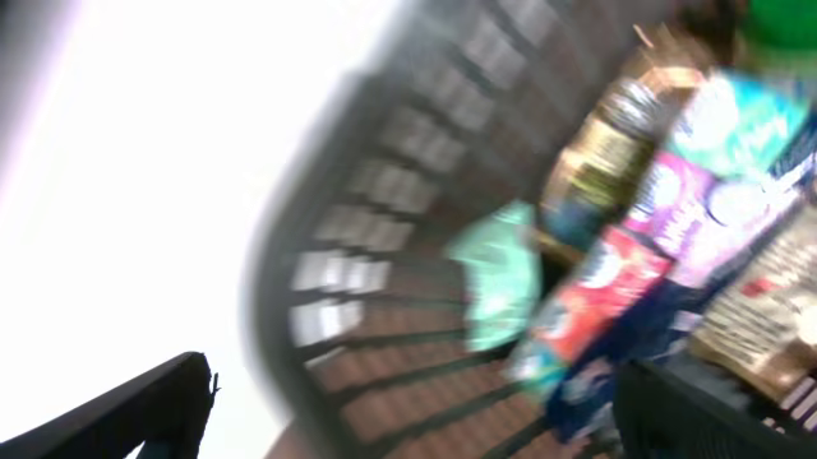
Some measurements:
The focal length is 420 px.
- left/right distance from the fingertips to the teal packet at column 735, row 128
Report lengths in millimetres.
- right 183 millimetres
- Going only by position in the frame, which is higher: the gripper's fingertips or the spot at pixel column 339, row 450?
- the gripper's fingertips
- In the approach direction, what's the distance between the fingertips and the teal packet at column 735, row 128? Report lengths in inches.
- 6.4 inches
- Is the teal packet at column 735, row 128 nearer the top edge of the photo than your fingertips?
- yes
